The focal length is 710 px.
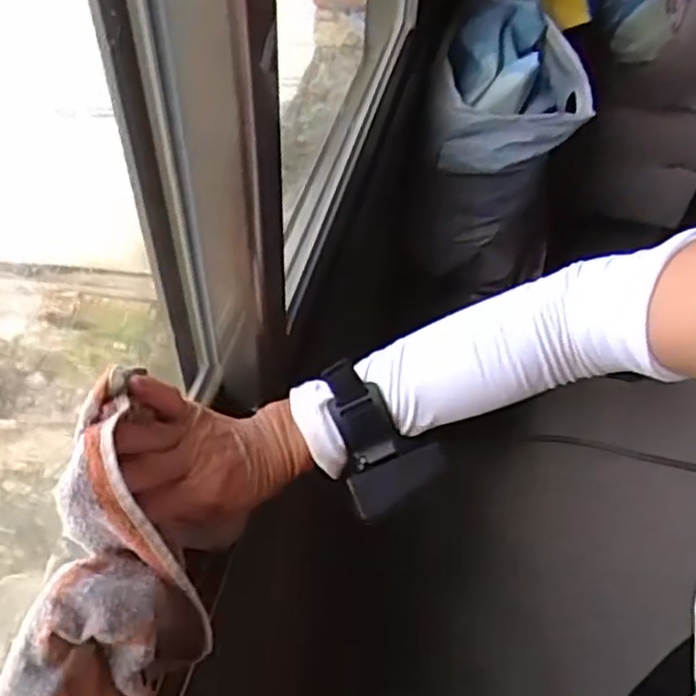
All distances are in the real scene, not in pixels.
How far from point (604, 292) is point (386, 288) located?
2.885 ft

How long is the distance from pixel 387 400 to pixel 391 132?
713 mm

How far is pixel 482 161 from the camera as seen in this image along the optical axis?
1.106m

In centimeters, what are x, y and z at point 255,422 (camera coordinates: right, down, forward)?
(-6.3, 5.1, 48.2)

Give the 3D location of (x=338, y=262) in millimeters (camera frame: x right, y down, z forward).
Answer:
(-19, -143, 1245)

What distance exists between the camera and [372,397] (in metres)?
0.464

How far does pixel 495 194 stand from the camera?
3.881ft

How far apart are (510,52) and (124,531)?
0.941 m

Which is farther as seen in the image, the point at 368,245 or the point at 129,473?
the point at 368,245

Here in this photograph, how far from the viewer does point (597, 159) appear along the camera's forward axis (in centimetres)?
168.0

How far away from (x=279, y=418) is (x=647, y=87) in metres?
1.435

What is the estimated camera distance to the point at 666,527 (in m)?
1.112

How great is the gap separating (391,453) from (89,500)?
7.97 inches

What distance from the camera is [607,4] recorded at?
1482 millimetres

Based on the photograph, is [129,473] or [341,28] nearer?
[129,473]

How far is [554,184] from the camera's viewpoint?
1697 millimetres

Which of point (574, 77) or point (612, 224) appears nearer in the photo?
point (574, 77)

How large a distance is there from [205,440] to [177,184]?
0.547ft

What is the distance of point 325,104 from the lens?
3.301 ft

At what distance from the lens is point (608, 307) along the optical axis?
0.419 meters

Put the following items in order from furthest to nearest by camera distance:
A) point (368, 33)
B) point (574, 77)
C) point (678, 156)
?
point (678, 156) > point (574, 77) > point (368, 33)

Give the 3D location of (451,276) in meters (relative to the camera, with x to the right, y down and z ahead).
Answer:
(0.183, -0.124, 1.311)

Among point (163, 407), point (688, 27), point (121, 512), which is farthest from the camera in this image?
point (688, 27)
